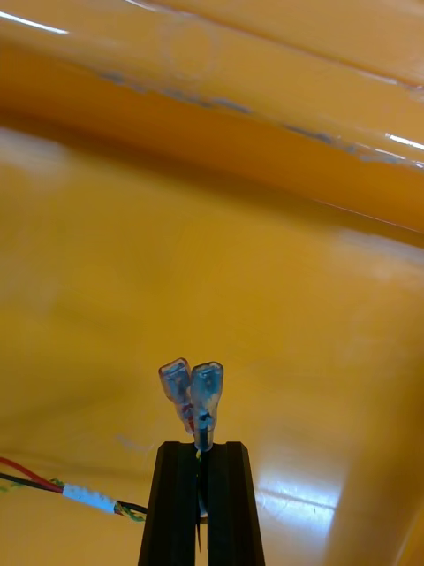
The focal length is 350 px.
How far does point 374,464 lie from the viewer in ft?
0.532

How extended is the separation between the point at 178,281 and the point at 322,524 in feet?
0.456

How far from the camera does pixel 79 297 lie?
150 mm

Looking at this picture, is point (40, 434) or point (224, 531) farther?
point (40, 434)

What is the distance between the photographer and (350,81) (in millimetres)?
75

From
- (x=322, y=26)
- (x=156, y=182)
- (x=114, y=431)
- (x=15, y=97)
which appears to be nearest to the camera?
(x=322, y=26)

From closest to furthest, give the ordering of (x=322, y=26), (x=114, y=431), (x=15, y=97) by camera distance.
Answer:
(x=322, y=26)
(x=15, y=97)
(x=114, y=431)

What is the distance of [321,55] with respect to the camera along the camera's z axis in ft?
0.242

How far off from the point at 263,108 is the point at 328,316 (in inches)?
3.89

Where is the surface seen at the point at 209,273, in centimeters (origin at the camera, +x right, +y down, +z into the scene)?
(0.2, -0.4, 14.8)

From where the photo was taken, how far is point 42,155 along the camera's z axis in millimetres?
140

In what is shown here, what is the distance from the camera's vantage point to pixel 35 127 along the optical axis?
0.138m

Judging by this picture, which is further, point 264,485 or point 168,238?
point 264,485

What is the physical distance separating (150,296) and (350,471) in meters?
0.125

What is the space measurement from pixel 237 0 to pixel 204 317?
109 mm

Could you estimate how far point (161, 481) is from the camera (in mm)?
86

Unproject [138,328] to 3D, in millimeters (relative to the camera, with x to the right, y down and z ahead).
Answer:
(-29, 20, 152)

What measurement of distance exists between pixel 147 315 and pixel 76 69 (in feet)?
0.316

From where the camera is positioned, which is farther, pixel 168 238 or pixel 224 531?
pixel 168 238

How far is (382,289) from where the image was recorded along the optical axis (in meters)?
0.148

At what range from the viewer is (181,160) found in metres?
0.137

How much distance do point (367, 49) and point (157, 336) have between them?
0.121m

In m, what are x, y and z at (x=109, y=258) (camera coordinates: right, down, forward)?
(-0.040, -0.010, 0.147)
